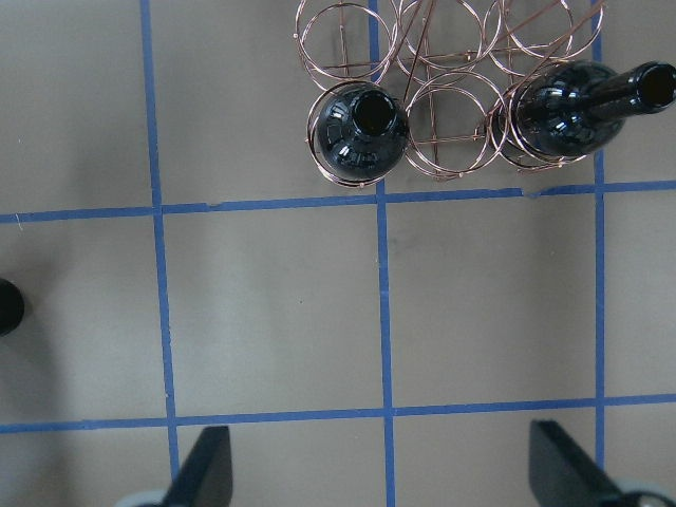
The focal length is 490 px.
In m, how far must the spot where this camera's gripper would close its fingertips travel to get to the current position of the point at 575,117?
0.294

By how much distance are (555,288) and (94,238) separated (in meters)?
0.510

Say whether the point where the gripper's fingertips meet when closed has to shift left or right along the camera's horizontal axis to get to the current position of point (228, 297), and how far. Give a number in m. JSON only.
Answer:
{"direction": "left", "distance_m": 0.139}

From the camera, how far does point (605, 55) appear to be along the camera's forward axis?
520 millimetres

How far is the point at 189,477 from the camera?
11.4cm

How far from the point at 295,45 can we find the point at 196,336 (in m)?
0.334

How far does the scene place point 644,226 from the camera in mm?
533

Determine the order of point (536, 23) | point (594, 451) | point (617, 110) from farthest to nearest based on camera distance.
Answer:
1. point (594, 451)
2. point (536, 23)
3. point (617, 110)

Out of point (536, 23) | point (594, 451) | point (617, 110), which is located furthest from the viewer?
point (594, 451)

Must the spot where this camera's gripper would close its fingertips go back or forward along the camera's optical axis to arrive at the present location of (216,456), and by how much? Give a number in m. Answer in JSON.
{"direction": "back", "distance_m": 0.032}

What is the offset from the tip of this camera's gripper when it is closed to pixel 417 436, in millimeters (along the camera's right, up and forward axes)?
(72, -151, 391)

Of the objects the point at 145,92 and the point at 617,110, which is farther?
the point at 145,92

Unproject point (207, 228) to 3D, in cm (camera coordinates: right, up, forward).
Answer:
(-15.0, 2.4, 53.4)

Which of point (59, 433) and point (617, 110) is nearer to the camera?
point (617, 110)

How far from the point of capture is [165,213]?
0.533m

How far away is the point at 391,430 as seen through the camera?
55.1 cm

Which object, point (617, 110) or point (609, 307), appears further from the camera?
point (609, 307)

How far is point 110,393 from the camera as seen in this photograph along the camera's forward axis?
1.801 feet

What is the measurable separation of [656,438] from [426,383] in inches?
10.66

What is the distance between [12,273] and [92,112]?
0.200 meters

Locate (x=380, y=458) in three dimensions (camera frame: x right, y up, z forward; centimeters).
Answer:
(4.1, -23.7, 55.3)

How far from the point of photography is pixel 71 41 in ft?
1.701

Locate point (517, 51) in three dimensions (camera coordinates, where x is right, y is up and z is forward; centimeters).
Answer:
(18.4, 21.3, 52.0)

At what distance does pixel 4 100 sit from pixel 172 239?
0.766 feet

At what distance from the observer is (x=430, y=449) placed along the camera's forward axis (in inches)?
21.74

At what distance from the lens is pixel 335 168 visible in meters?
0.385

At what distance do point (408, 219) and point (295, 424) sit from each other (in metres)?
0.263
